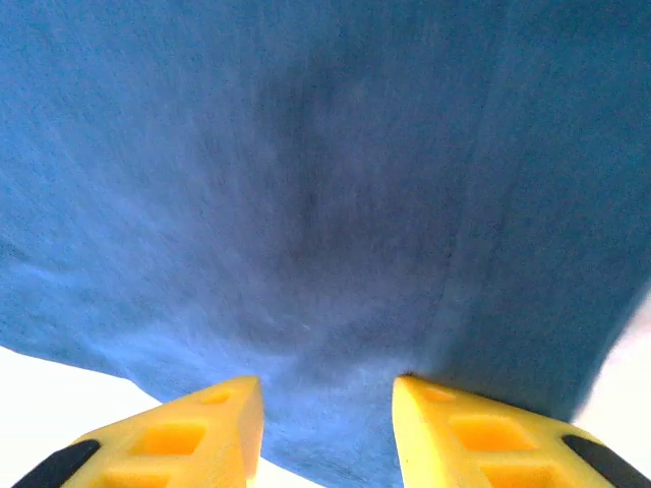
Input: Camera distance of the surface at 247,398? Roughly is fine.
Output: Around 8 centimeters.
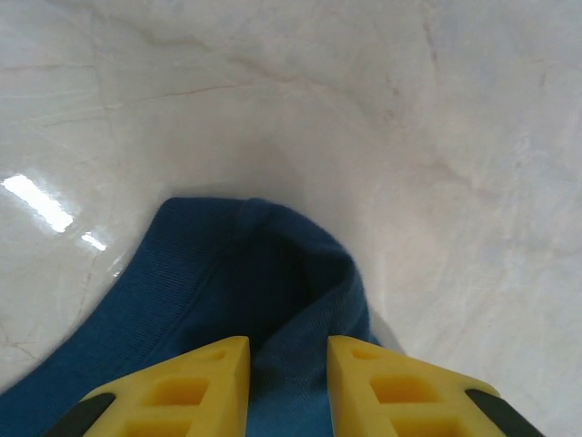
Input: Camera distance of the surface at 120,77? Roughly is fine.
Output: Around 9 centimeters.
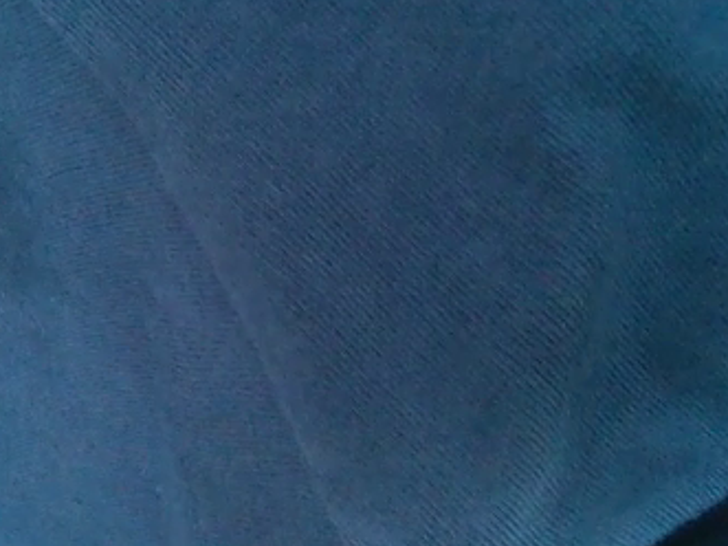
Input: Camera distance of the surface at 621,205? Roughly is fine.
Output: Around 10 centimeters.
